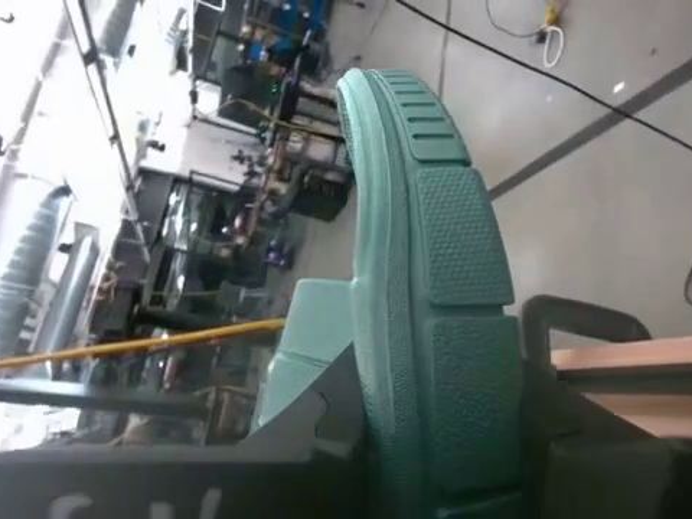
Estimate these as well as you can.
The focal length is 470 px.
- How far does the surface at <214, 52> lie from the point of view of this shot, in m?
- ~5.00 meters.
- From where this photo was taken, how far away is the surface at <635, 108>, in m?
- ~1.46 meters.
- Range to the surface at <378, 169>, in m?
- ~0.09 meters.
- Along the viewing direction, how far away is the surface at <492, 64>, in m?
- ~2.57 meters.
- How much distance separates the camera from the surface at <562, 264>, in m?
- ~1.64 meters.
